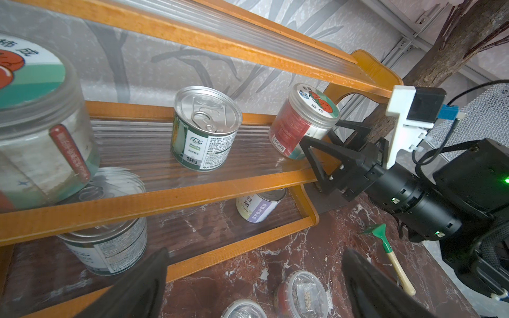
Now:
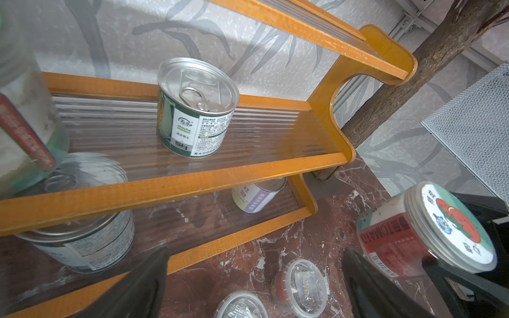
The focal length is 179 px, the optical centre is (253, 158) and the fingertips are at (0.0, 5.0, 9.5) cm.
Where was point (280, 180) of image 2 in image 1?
[281, 191]
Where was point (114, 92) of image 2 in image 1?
[135, 114]
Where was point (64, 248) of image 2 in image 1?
[93, 249]
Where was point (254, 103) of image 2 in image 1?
[258, 120]
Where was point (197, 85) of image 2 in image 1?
[206, 109]
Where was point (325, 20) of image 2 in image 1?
[318, 49]
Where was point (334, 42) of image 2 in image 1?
[322, 73]
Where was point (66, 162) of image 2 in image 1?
[96, 175]
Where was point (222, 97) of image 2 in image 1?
[228, 119]
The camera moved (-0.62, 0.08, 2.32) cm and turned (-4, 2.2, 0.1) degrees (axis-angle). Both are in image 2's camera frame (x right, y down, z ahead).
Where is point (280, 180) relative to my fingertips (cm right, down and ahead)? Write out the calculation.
Match in image 1: (281, 191)
Lens distortion: small
Corrected for the turn = (281, 191) rotated by (4, -2.2, -0.1) degrees = (274, 178)
Shift in x = 274 − 280 = -6 px, too small to triangulate
Estimated depth ≈ 30.4 cm
Right of the camera ≈ 4.6 cm
Down from the camera ≈ 3.5 cm
Offset = (right, down, depth) − fingertips = (4.6, 3.5, 30.4) − (0.0, 5.0, 9.5) = (4.6, -1.5, 20.9) cm
Between the fingers? no
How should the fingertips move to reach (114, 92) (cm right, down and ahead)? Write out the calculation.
Match in image 1: (135, 114)
Lens distortion: small
Corrected for the turn = (135, 114) rotated by (4, -2.2, -0.1) degrees = (122, 99)
Shift in x = 122 − 114 = 8 px, too small to triangulate
Estimated depth ≈ 19.4 cm
Right of the camera ≈ -15.1 cm
Down from the camera ≈ -6.7 cm
Offset = (right, down, depth) − fingertips = (-15.1, -6.7, 19.4) − (0.0, 5.0, 9.5) = (-15.1, -11.7, 9.9) cm
Between the fingers? no
